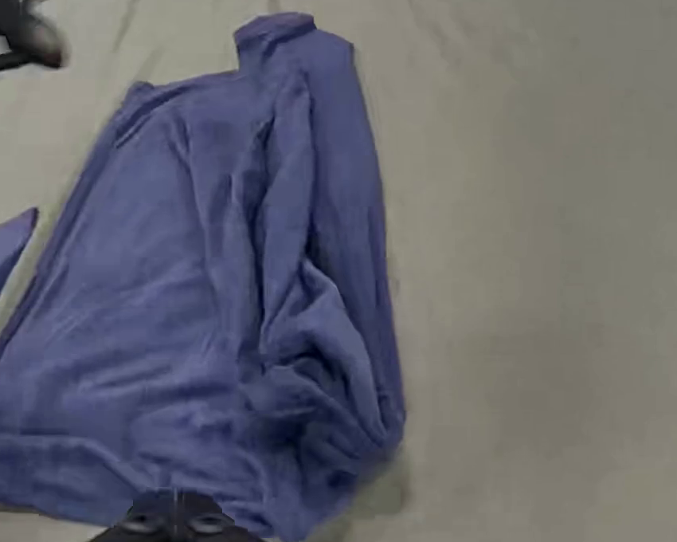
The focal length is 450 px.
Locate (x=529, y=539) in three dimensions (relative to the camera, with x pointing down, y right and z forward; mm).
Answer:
(116, 99, 181)

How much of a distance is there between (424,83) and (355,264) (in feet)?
0.645

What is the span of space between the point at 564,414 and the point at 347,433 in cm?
11.3

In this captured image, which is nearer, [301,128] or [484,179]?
[484,179]

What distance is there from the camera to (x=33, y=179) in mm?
413

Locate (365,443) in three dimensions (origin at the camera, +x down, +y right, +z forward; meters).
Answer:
(0.083, 0.017, 0.216)

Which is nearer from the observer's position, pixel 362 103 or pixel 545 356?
pixel 545 356

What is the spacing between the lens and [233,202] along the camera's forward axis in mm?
324

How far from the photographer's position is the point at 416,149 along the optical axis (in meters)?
0.334

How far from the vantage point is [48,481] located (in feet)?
0.711

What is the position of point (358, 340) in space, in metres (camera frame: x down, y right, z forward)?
(0.036, 0.011, 0.239)

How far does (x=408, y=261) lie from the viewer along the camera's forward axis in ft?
0.915

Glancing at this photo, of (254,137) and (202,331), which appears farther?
(254,137)

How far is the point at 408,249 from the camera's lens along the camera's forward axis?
0.284 meters

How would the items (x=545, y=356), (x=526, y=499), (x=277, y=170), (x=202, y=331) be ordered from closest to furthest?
1. (x=526, y=499)
2. (x=545, y=356)
3. (x=202, y=331)
4. (x=277, y=170)

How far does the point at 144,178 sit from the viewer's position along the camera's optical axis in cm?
36.9

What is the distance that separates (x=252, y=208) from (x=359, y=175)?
0.262 feet

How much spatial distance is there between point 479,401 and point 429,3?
1.420ft

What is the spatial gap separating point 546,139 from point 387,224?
0.486ft

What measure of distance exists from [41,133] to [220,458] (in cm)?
48.9

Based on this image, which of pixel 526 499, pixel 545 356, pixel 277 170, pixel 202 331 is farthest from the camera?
pixel 277 170

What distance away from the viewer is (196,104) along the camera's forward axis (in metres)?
0.421

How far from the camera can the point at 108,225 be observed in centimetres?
34.3
